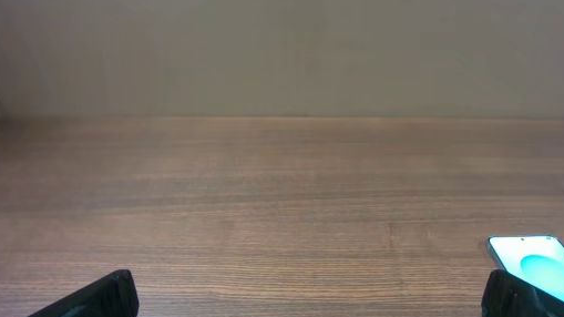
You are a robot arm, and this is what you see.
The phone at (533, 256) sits 31.7 centimetres from the gripper's fingertips.
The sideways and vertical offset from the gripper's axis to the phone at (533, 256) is 20.4 centimetres right and 15.3 centimetres down.
